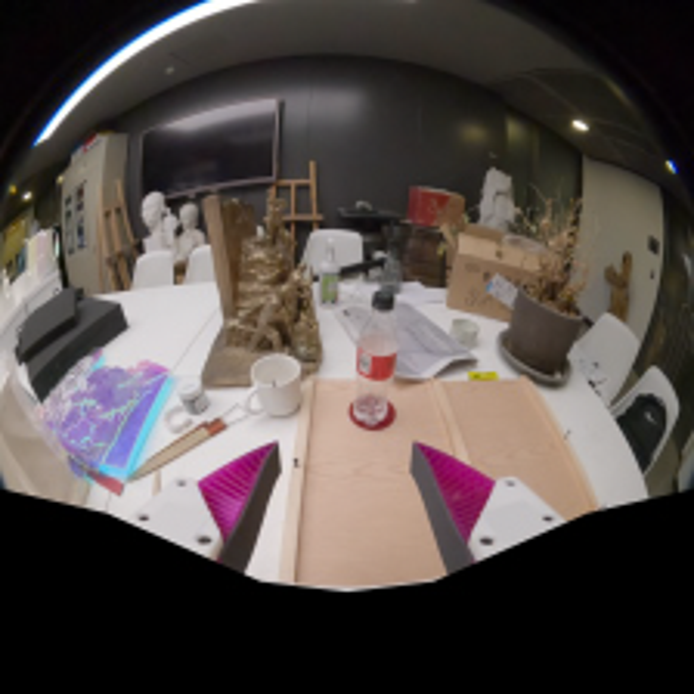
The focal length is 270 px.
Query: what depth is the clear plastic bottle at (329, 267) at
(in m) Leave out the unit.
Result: 0.816
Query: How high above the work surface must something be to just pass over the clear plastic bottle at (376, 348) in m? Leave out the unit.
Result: 0.241
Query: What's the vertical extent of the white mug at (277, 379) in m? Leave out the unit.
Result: 0.088
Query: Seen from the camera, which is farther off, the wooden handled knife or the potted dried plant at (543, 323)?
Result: potted dried plant
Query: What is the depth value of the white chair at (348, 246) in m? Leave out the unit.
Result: 1.489
